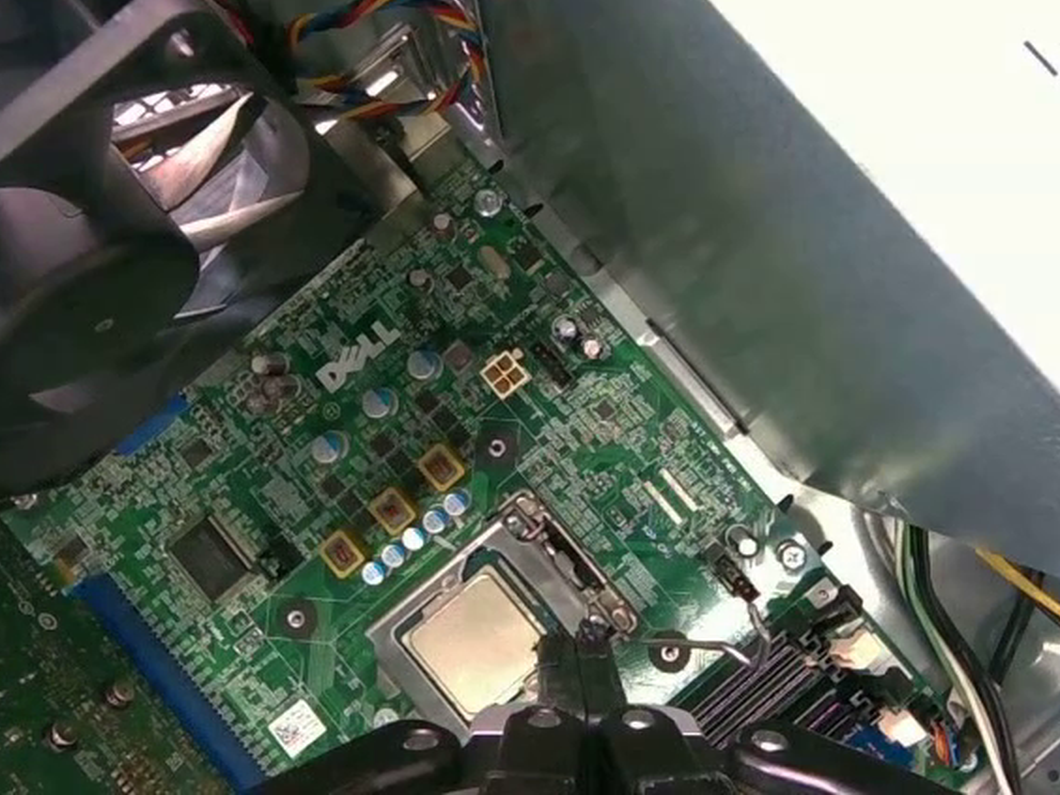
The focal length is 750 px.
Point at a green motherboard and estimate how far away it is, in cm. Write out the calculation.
Pixel: (442, 423)
Opposite edges: (210, 709), (655, 366)
Apparent span = √((655 - 210)² + (709 - 366)²) = 562 px
True span ≈ 16.1 cm
Depth = focal length · true span / apparent span = 750 · 16.1 / 562 = 21.5 cm
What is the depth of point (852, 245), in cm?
8.6
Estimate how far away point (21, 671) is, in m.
0.17
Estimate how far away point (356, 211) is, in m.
0.15
